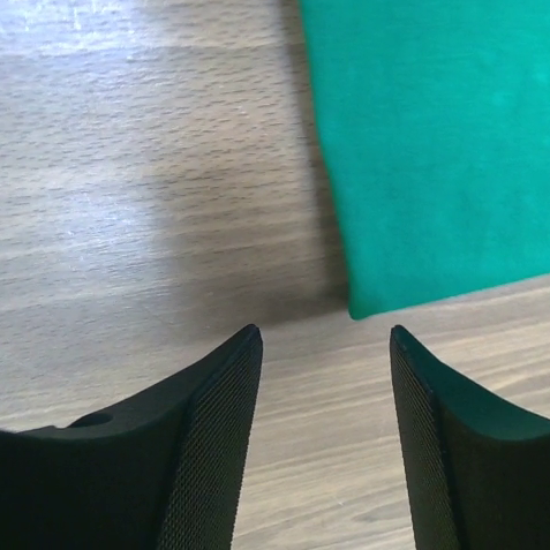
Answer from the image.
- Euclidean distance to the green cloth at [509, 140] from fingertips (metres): 0.086
